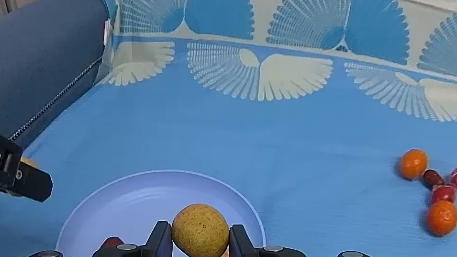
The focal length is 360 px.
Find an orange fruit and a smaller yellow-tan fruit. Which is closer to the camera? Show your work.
Orange fruit: pixel (441, 219), depth ≈ 31.7 cm
Smaller yellow-tan fruit: pixel (199, 228), depth ≈ 13.6 cm
Comparison: 13.6 < 31.7
Closer: smaller yellow-tan fruit
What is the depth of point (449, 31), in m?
0.54
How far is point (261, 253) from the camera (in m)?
0.10
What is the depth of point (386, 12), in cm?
57.1
